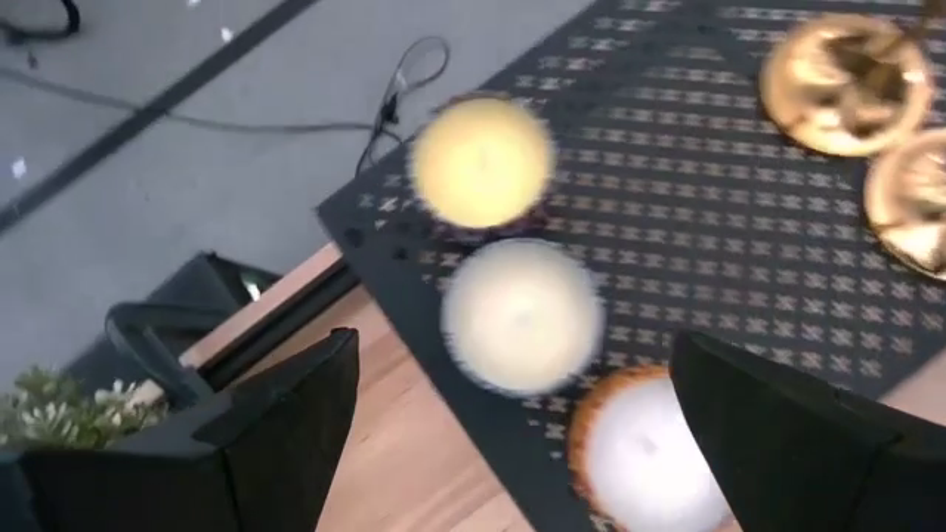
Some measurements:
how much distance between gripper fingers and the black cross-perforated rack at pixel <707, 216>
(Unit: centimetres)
14.6
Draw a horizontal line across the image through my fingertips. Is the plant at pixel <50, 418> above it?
no
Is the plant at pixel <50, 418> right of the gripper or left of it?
left
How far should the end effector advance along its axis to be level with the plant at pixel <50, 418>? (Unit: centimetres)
8.4
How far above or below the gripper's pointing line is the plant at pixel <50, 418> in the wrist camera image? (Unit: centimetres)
down 8.3
